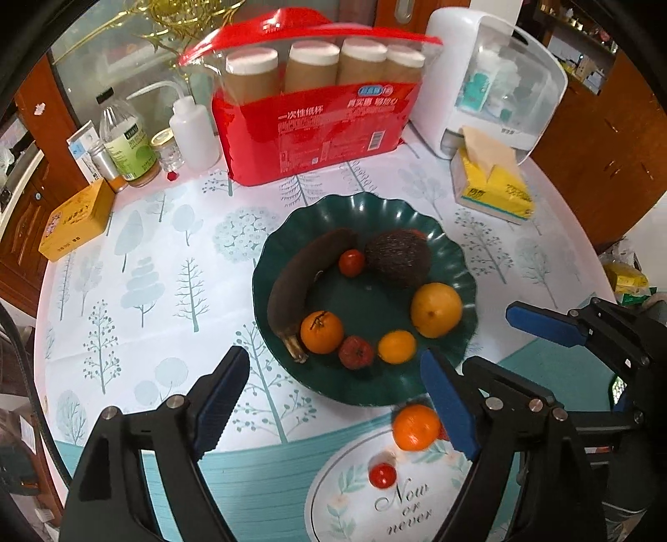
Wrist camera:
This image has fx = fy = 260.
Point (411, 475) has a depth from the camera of 20 cm.
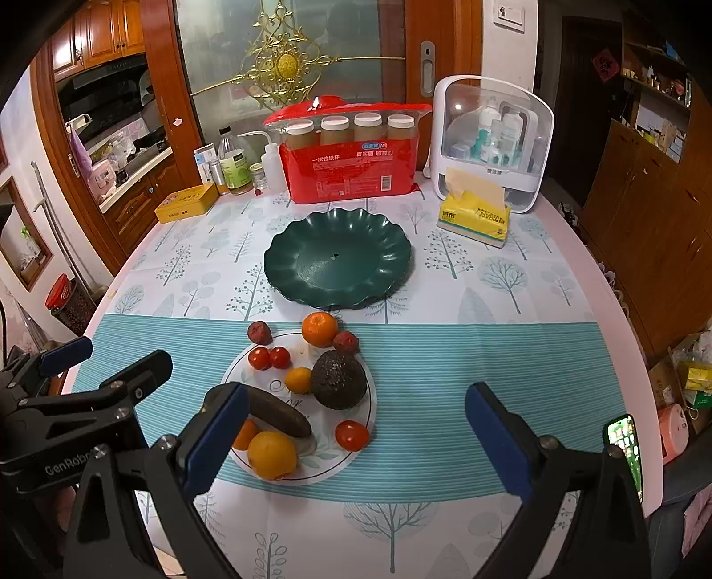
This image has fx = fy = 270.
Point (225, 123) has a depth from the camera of 58 cm.
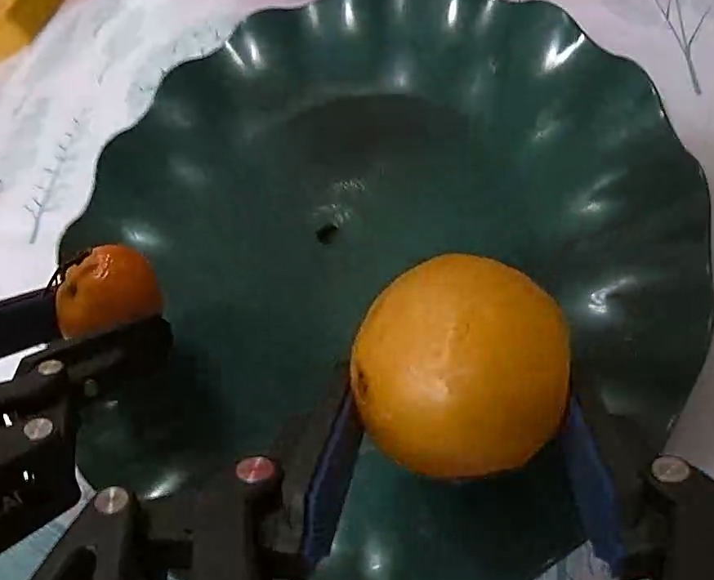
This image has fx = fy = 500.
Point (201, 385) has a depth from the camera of 17 cm.
